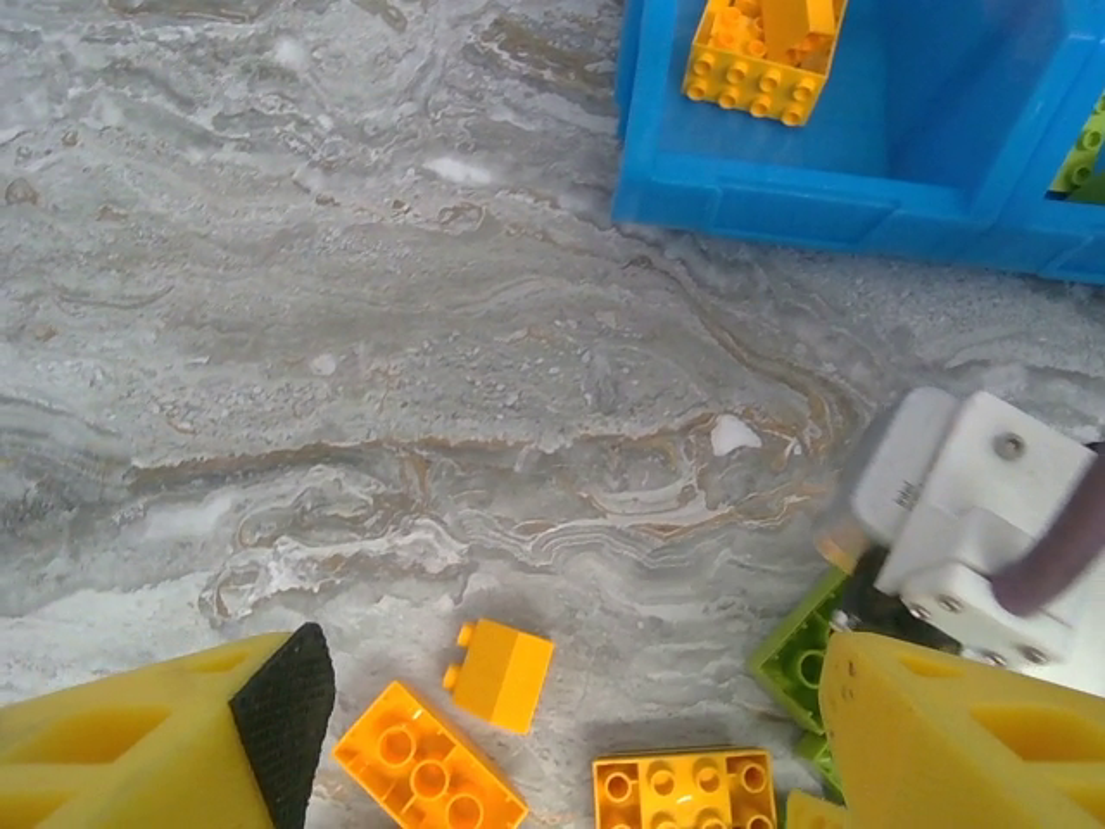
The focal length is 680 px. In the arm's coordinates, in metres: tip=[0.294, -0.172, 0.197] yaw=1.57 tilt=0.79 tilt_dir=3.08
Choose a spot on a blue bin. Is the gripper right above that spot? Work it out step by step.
Blue bin: pixel (938, 137)
Spot straight below the gripper: (540, 661)
Gap right in the image ≈ 0.171 m
Gap up in the image ≈ 0.216 m
Image right, in the arm's axes = (cos(yaw), sin(yaw)) = (cos(1.57), sin(1.57)) = (0.001, 1.000)
Image up, in the arm's axes = (-sin(yaw), cos(yaw)) = (-1.000, 0.001)
Move = gap right × image right + gap up × image up = 0.171 × (0.001, 1.000) + 0.216 × (-1.000, 0.001) = (-0.216, 0.171) m
Goal = tip + move = (0.294, -0.172) + (-0.216, 0.171) = (0.078, -0.001) m
Length of the move = √((-0.216)² + 0.171²) = 0.275 m
Lined up (within 0.02 m)? 0.275 ≥ 0.02, so no
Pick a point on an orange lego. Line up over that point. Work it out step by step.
Orange lego: pixel (496, 683)
Spot straight below the gripper: (540, 661)
Gap right in the image ≈ -0.015 m
Gap up in the image ≈ -0.007 m
Image right, in the arm's axes = (cos(yaw), sin(yaw)) = (cos(1.57), sin(1.57)) = (0.001, 1.000)
Image up, in the arm's axes = (-sin(yaw), cos(yaw)) = (-1.000, 0.001)
Move = gap right × image right + gap up × image up = -0.015 × (0.001, 1.000) + (-0.007) × (-1.000, 0.001) = (0.007, -0.015) m
Goal = tip + move = (0.294, -0.172) + (0.007, -0.015) = (0.301, -0.187) m
Length of the move = √(0.007² + (-0.015)²) = 0.017 m
Lined up already (within 0.02 m)? 0.017 < 0.02, so yes
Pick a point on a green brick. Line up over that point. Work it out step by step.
Green brick: pixel (784, 664)
Spot straight below the gripper: (540, 661)
Gap right in the image ≈ 0.092 m
Gap up in the image ≈ -0.001 m
Image right, in the arm's axes = (cos(yaw), sin(yaw)) = (cos(1.57), sin(1.57)) = (0.001, 1.000)
Image up, in the arm's axes = (-sin(yaw), cos(yaw)) = (-1.000, 0.001)
Move = gap right × image right + gap up × image up = 0.092 × (0.001, 1.000) + (-0.001) × (-1.000, 0.001) = (0.001, 0.092) m
Goal = tip + move = (0.294, -0.172) + (0.001, 0.092) = (0.295, -0.080) m
Length of the move = √(0.001² + 0.092²) = 0.092 m
Lined up already (within 0.02 m)? 0.092 ≥ 0.02, so no
